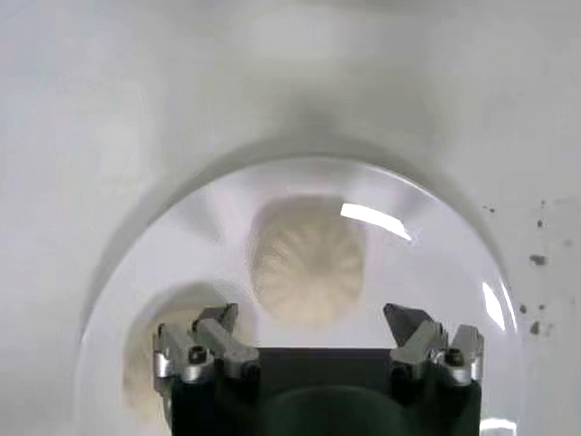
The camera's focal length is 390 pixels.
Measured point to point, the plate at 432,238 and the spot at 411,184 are 1.8 inches apart.
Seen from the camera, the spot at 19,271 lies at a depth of 10.4 inches.
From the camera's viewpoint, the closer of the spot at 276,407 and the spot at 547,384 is the spot at 276,407.
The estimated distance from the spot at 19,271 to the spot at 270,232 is 6.8 inches.
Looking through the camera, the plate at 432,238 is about 11.5 inches away.
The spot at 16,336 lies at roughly 10.5 inches from the camera.
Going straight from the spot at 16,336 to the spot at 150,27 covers 9.2 inches.
